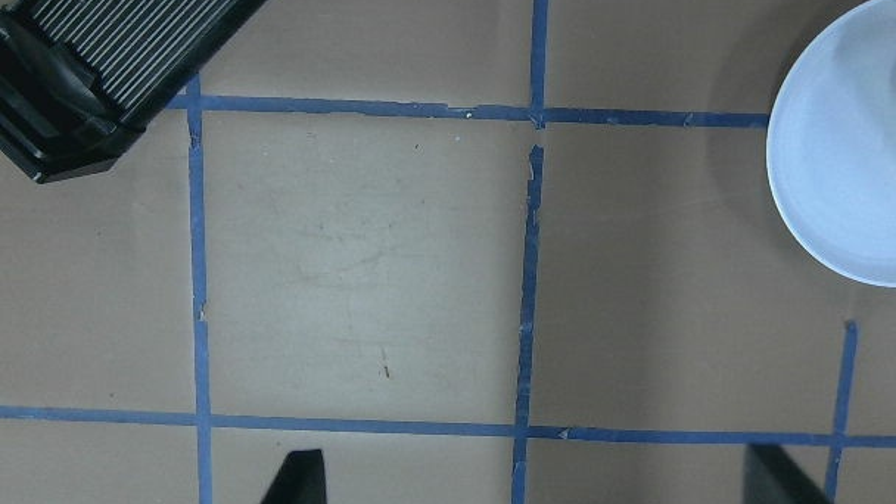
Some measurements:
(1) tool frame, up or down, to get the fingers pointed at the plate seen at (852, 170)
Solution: Go up.
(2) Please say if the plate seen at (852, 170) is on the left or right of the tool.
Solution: right
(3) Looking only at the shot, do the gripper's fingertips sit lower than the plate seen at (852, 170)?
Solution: Yes.
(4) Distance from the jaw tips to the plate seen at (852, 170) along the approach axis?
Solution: The plate seen at (852, 170) is 32.8 centimetres ahead.
